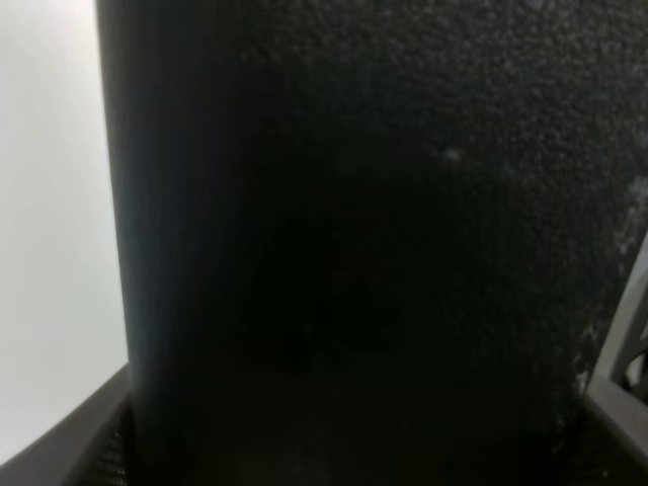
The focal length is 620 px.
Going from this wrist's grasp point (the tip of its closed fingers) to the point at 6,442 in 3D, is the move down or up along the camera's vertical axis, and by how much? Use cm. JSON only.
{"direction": "down", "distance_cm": 6.2}

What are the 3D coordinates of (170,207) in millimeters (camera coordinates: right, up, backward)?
(-20, 5, -78)

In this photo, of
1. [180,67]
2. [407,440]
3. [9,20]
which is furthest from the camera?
[9,20]

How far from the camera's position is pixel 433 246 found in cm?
8.1

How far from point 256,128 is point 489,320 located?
4.1 cm

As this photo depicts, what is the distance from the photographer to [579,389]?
0.299ft

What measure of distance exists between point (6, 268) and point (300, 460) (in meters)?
0.210

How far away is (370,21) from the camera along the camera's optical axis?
69mm

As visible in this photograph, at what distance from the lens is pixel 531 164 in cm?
7.8

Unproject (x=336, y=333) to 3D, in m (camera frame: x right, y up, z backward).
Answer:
(0.001, -0.012, -0.086)

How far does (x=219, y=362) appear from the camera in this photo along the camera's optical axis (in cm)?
8.7

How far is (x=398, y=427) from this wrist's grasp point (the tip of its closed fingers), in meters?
0.029

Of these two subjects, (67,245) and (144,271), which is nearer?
(144,271)

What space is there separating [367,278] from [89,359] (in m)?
0.227

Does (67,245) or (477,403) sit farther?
(67,245)

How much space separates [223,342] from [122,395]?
2.3 centimetres

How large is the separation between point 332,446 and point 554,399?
0.033 metres

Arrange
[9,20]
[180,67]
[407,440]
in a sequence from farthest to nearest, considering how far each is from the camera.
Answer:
1. [9,20]
2. [407,440]
3. [180,67]

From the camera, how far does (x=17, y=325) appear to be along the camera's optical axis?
26.6 centimetres

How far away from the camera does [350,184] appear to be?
0.078 m

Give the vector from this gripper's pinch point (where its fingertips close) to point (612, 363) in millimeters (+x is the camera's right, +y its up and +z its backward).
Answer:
(138, -32, -190)

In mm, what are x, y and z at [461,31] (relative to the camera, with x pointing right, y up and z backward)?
(15, 24, -71)

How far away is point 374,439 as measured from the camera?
0.093 meters

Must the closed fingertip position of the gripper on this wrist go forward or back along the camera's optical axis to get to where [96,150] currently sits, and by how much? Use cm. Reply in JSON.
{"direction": "forward", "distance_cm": 12.9}

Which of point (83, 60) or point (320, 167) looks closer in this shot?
point (320, 167)

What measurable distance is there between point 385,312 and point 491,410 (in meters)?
0.023

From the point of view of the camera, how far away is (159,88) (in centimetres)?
7.2
